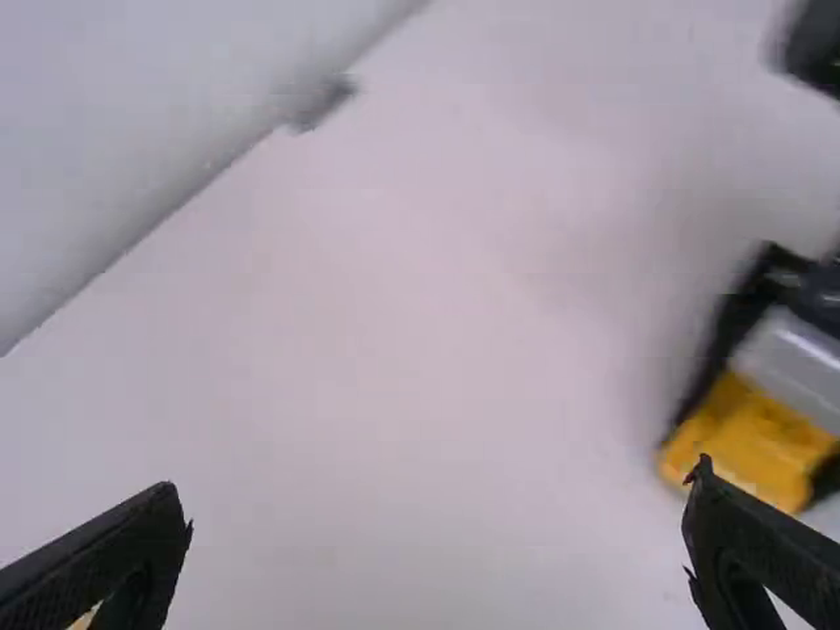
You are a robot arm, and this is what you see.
[request] Side offset from my fingertips to the yellow block? Use millimeters.
[reply] Right 153 mm
[request] What is the depth gap between the gripper fingertips and the yellow block, along the approach direction only? Use millimeters.
[reply] Roughly 113 mm
